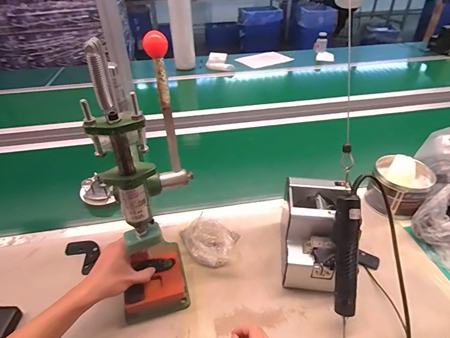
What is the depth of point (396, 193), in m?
0.679
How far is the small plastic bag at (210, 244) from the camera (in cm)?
65.5
